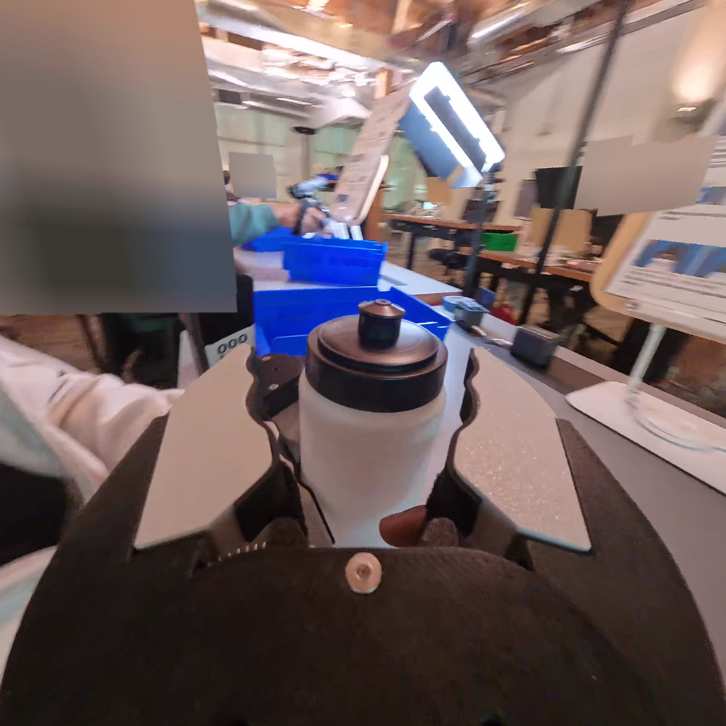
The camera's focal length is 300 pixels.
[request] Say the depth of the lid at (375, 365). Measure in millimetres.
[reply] The depth is 117 millimetres.
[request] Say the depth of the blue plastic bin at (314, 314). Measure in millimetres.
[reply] The depth is 594 millimetres.
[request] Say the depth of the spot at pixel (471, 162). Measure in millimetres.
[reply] The depth is 768 millimetres.
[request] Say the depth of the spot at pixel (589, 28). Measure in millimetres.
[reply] The depth is 3307 millimetres.
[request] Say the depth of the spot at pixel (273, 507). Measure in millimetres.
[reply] The depth is 75 millimetres.
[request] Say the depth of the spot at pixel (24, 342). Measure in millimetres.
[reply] The depth is 2012 millimetres.
